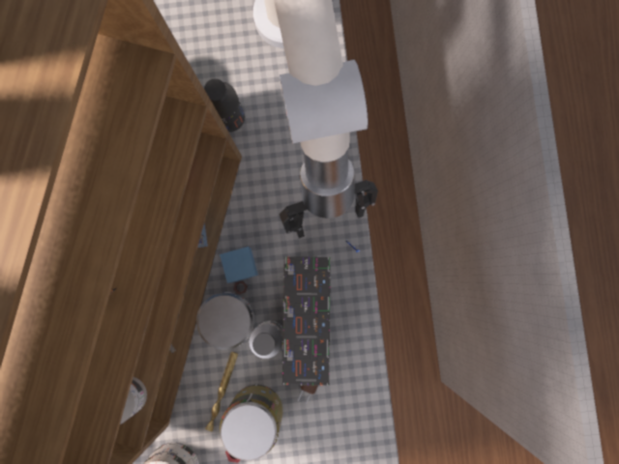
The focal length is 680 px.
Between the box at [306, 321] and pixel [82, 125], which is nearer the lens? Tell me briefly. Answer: Should be pixel [82, 125].
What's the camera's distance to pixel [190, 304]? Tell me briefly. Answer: Close to 103.9 centimetres.
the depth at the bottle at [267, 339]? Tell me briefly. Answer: Estimated at 90.6 centimetres.
